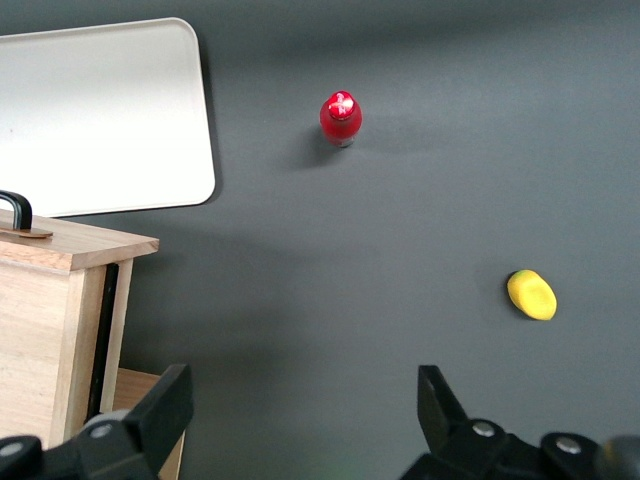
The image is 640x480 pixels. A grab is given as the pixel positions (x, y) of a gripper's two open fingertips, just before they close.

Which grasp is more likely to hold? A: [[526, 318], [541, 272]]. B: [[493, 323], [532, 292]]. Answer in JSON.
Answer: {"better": "A", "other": "finger_hits_object"}

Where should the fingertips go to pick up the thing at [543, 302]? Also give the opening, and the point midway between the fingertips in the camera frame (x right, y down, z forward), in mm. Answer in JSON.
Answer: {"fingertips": [[501, 304], [550, 281]], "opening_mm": 82, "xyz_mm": [309, 80, 588]}

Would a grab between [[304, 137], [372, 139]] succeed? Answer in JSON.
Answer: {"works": false, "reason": "misses"}

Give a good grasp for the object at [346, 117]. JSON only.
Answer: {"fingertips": [[325, 88], [352, 139]]}

